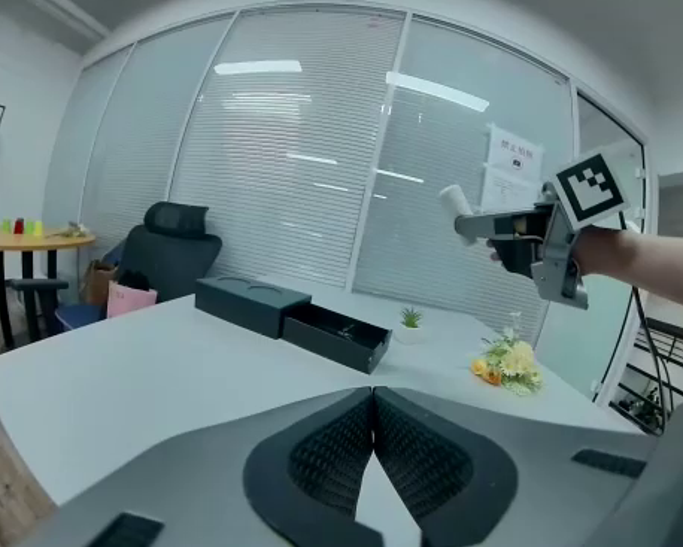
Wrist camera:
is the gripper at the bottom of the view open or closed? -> it looks closed, with the tips of its two fingers touching.
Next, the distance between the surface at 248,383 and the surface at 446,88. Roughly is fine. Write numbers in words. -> one hundred forty-six centimetres
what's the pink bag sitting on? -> the office chair
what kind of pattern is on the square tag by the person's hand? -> it has a black and white blocky pattern, like a printed marker code.
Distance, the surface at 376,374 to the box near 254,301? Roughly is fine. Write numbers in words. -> twenty-eight centimetres
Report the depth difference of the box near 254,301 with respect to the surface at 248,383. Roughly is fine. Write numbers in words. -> fifteen centimetres
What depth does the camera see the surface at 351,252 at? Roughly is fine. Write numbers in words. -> one hundred four centimetres
